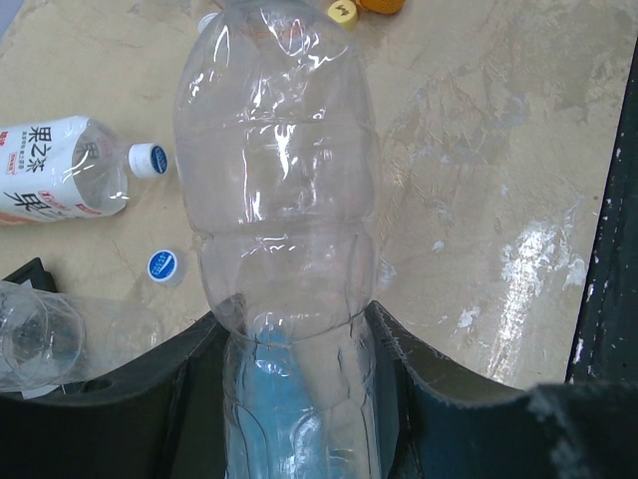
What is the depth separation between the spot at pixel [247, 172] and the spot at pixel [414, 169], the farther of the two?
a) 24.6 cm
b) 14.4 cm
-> a
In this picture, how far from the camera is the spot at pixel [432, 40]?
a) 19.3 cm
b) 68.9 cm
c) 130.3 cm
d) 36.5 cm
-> d
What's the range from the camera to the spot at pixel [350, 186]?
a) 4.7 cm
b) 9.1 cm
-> b
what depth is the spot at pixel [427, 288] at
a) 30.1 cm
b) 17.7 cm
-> a
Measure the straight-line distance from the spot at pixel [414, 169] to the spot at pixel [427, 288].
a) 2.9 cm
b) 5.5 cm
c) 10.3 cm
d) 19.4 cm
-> c
